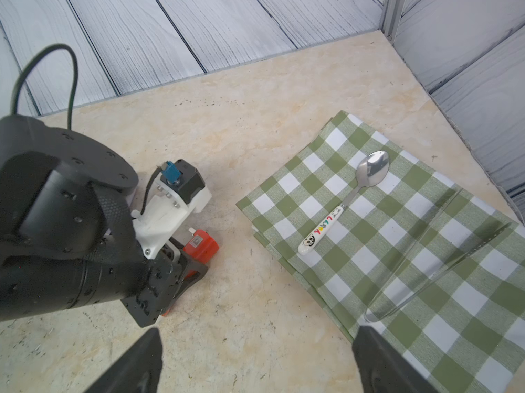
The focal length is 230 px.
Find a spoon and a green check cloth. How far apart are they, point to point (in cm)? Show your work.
Spoon: at (374, 165), depth ≈ 30.6 cm
Green check cloth: at (466, 330), depth ≈ 22.9 cm
Gap in the image plane ≈ 17.1 cm
Depth gap = 30.6 − 22.9 = 7.7 cm
Distance = √(gap in the image plane² + depth gap²) = √(17.1² + 7.7²) = 18.8 cm
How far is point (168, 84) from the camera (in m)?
0.526
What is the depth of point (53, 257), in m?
0.145
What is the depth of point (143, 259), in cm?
21.2
